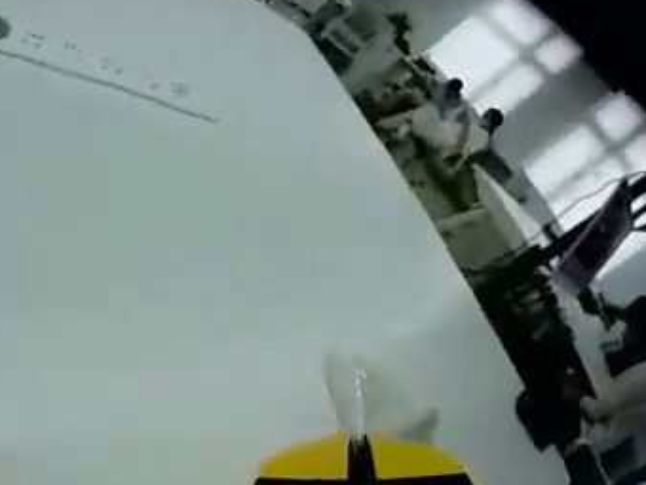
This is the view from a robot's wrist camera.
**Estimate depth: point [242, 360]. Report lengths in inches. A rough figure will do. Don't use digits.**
ten inches

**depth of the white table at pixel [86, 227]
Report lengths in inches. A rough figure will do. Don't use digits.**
eight inches

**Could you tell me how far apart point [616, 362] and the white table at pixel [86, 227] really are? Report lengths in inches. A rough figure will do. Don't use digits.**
sixty-nine inches

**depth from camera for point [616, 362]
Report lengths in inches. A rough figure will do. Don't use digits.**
fifty inches

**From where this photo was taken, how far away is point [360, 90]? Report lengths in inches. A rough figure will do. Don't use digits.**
one hundred sixty inches

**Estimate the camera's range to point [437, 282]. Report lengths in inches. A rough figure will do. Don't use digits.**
twenty-two inches

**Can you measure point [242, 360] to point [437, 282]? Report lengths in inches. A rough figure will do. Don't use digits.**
fifteen inches

